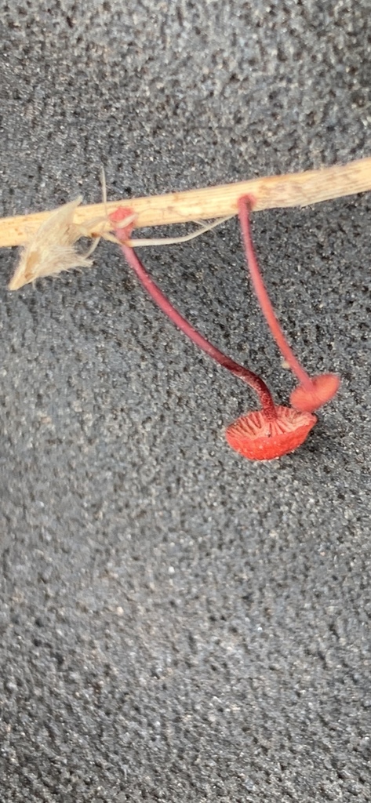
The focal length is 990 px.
**Question:** Measure the red mushroom at pixel (251, 426) for me, longest side. Report lengths in cm. A rough figure will do. Just the number.
**Answer:** 3

**Question:** How far does the dried seed head at pixel (52, 248) sit from the mushroom cap at pixel (269, 433)? Report lengths in cm. A rough figure will do. Just the number.
**Answer:** 3

**Question:** Let me know the depth of the mushroom stem at pixel (308, 385). Report lengths in cm. A rough figure will do. Just the number.
**Answer:** 9

**Question:** Let me know the length of the dried seed head at pixel (52, 248). Report lengths in cm. A rough figure will do. Just the number.
**Answer:** 1

**Question:** Longest visible extent of the mushroom stem at pixel (308, 385)? Report lengths in cm. A rough figure will do. Just the number.
**Answer:** 2

